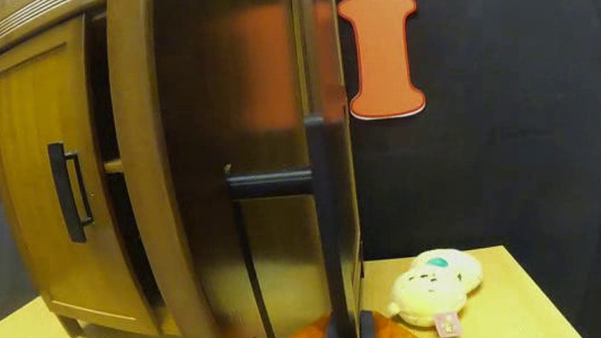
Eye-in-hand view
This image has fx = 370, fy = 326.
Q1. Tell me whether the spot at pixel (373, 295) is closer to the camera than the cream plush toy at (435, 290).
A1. no

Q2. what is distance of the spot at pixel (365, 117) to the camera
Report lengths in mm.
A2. 872

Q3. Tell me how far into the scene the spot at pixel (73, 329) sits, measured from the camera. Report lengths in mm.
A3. 570

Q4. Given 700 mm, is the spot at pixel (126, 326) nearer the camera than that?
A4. yes

